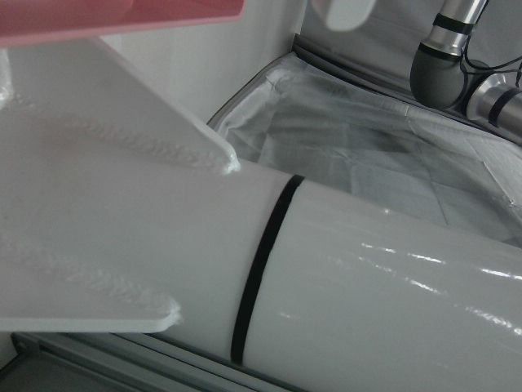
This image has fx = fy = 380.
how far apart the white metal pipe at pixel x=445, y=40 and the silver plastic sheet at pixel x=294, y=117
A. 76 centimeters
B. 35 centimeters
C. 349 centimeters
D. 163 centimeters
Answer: B
